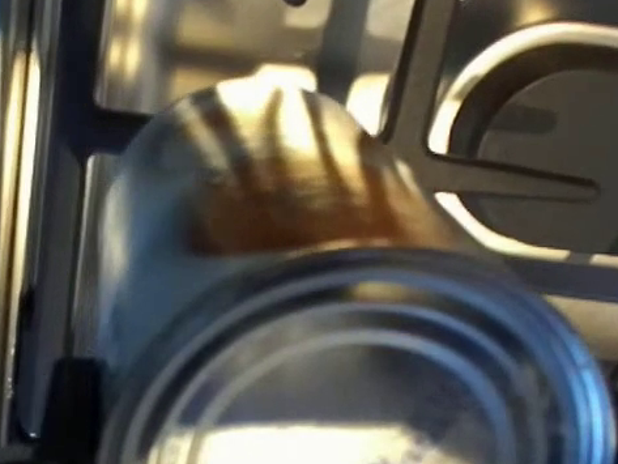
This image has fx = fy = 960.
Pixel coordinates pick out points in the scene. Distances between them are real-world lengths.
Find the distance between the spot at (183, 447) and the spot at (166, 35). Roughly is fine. 23 centimetres
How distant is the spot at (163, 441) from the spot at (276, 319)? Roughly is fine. 2 centimetres
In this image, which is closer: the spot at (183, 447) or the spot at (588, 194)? The spot at (183, 447)
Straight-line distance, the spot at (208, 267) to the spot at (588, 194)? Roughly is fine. 20 centimetres
